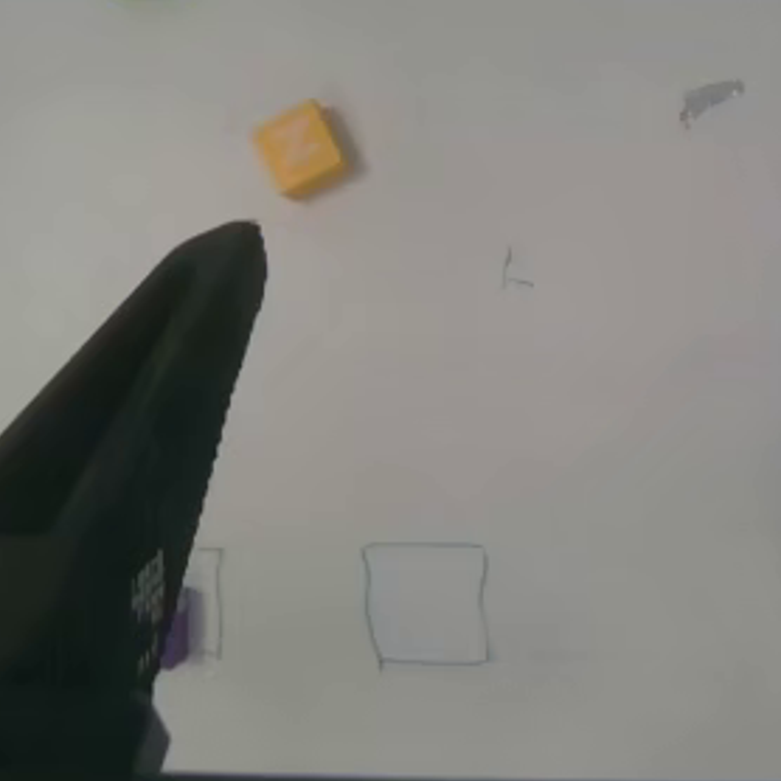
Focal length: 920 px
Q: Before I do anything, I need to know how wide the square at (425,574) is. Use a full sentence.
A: A grasp on the square at (425,574) requires a jaw opening of about 4.7 centimeters.
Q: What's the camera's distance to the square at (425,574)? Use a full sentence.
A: The estimated depth of the square at (425,574) from the camera is 36.7 centimeters.
